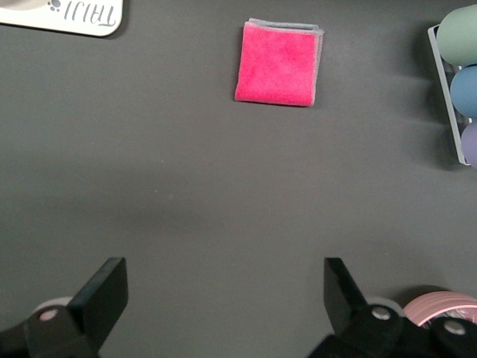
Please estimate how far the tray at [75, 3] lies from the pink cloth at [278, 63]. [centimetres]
Roughly 32.4cm.
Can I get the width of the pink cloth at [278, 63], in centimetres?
Roughly 11.9cm.
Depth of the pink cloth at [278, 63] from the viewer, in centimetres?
Roughly 50.1cm.
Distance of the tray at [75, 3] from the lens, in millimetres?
Roughly 507mm.
